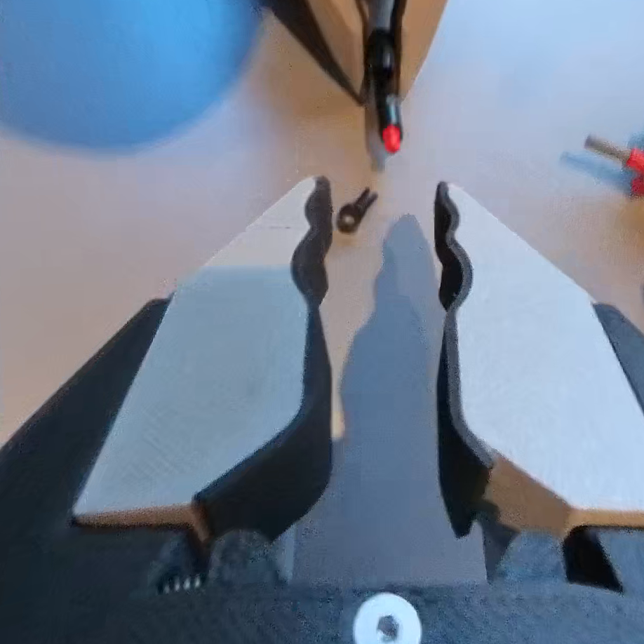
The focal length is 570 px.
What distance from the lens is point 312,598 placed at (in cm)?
5.7

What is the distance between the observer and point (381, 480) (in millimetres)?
164

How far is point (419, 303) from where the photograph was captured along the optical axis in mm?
175

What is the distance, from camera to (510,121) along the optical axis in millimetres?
192

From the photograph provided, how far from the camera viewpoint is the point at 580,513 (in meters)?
0.064

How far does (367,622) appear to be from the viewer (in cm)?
5.6

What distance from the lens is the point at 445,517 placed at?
0.533ft

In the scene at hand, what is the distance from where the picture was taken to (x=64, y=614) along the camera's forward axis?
0.062 meters
